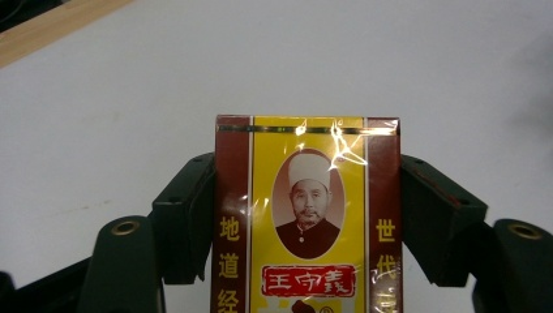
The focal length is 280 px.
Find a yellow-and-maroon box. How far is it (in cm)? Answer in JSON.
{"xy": [308, 234], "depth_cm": 7.9}
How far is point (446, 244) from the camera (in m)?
0.067
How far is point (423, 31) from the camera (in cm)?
24.0
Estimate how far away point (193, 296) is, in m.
0.155
